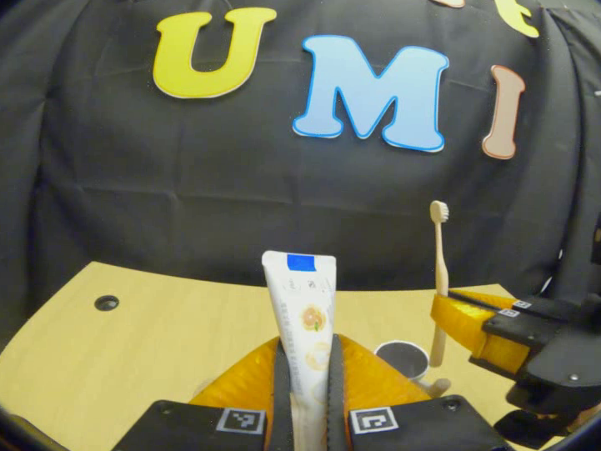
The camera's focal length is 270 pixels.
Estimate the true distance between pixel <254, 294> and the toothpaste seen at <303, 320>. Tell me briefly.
Somewhere around 52.3 centimeters.
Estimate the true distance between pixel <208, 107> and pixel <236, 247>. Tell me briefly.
Somewhere around 45.4 centimeters.
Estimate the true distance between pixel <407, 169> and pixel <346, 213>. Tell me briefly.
Somewhere around 22.6 centimeters.
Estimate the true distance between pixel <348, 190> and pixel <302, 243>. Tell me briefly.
Somewhere around 21.6 centimeters.
